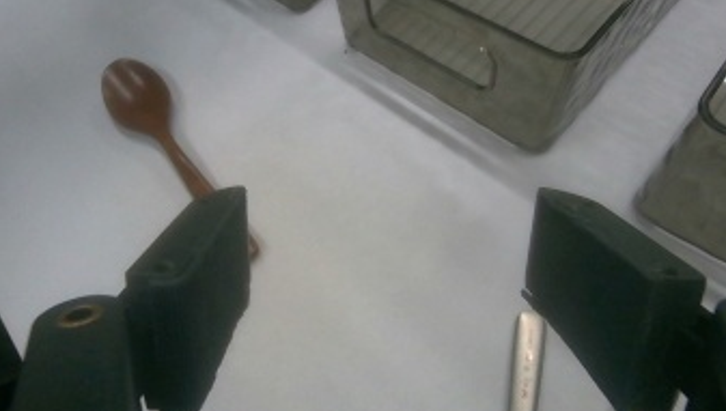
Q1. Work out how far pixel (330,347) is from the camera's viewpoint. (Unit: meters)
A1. Approximately 0.225 meters.

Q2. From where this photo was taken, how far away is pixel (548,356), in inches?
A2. Approximately 8.3 inches.

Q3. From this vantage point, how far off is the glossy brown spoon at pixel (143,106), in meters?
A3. Approximately 0.286 meters.

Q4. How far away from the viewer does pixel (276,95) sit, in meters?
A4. Approximately 0.299 meters.

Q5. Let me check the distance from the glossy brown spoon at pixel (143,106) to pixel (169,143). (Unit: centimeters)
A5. Approximately 3.0 centimeters.

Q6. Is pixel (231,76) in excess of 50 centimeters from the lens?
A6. Nope.

